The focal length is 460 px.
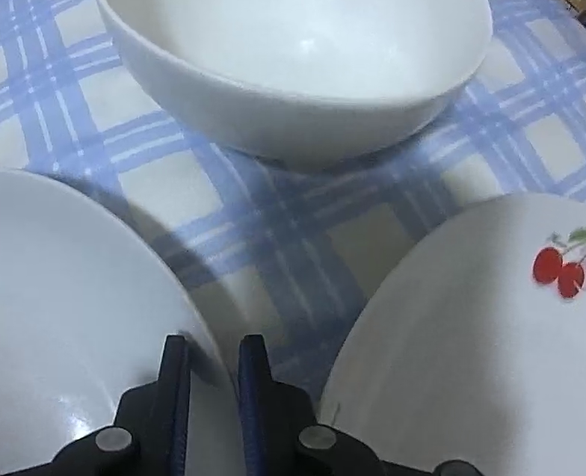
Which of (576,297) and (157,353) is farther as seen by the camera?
(576,297)

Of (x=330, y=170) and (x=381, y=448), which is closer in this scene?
(x=381, y=448)

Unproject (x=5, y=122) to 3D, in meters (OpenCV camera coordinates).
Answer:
(-0.116, -0.048, 0.158)

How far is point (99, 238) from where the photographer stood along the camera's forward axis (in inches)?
5.06

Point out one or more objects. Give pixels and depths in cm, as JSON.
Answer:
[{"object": "big plain white bowl", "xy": [288, 21], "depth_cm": 18.6}]

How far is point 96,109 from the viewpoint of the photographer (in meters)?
0.162

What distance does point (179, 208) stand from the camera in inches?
6.01

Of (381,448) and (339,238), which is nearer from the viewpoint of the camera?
(381,448)

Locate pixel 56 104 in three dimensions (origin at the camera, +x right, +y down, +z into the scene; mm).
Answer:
(-93, -55, 162)

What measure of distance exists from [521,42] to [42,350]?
10.15 inches

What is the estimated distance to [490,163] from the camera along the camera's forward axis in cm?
17.9

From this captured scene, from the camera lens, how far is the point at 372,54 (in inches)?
7.03

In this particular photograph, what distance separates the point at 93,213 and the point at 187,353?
2.03 inches

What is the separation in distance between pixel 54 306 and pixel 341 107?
0.108 m

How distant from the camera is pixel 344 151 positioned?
0.453 feet

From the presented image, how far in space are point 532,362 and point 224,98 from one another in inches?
5.62

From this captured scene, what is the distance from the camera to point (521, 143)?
0.185 meters

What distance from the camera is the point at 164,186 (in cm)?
15.4
